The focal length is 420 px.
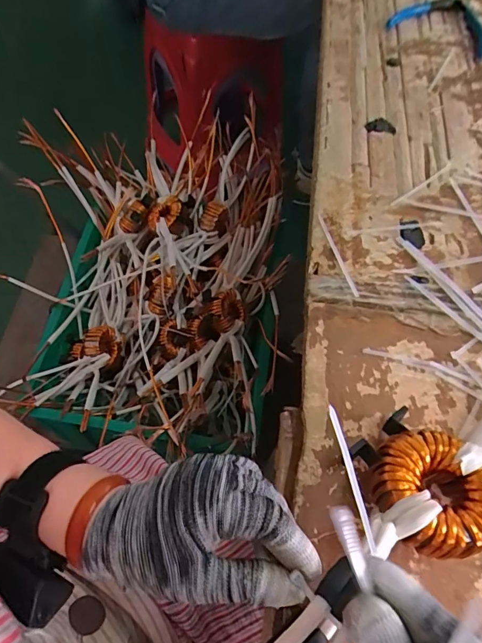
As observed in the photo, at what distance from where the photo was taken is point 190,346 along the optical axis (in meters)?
0.78

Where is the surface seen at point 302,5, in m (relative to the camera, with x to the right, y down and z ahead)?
(0.126, -0.679, 0.999)

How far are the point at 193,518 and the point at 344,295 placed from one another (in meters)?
0.24

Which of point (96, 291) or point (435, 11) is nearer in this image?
point (435, 11)

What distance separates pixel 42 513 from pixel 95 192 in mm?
771

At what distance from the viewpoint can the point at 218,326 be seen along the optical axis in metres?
0.73

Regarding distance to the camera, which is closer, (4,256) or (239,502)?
(239,502)

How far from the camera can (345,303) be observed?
0.38 meters

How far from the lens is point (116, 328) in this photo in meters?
0.78

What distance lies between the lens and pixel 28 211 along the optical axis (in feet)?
3.55

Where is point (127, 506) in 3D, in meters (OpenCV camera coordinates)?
(-0.068, 0.111, 0.234)

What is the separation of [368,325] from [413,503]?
163 millimetres

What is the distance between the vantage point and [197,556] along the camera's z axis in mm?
212

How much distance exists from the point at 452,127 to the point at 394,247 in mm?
196

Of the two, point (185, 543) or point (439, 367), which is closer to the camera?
point (185, 543)

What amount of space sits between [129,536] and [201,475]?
0.178 ft

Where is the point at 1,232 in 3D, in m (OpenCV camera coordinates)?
(-0.693, -0.253, 1.184)

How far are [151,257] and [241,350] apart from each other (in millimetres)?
247

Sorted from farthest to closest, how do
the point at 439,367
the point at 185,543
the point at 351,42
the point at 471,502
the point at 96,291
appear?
the point at 96,291
the point at 351,42
the point at 439,367
the point at 471,502
the point at 185,543

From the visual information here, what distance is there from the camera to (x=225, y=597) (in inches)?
8.39

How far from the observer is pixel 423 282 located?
1.304 feet

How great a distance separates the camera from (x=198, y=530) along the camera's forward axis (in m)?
0.21

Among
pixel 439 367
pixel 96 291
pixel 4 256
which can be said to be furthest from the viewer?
pixel 4 256
